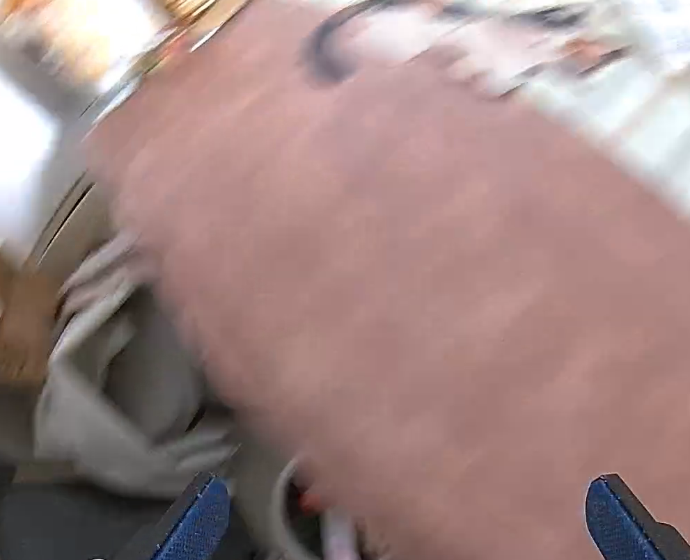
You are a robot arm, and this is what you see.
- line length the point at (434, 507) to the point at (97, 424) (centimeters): 60.2
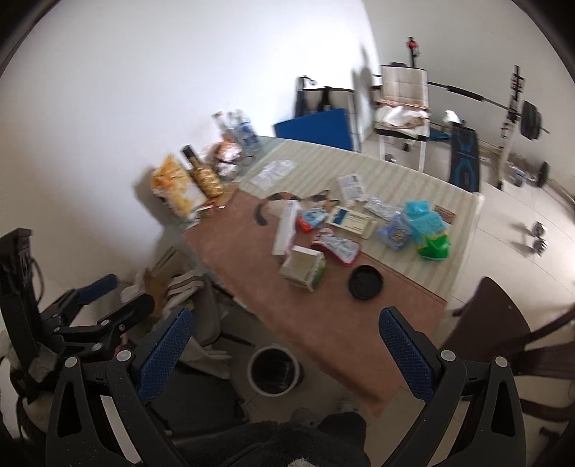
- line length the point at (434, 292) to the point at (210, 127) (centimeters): 114.7
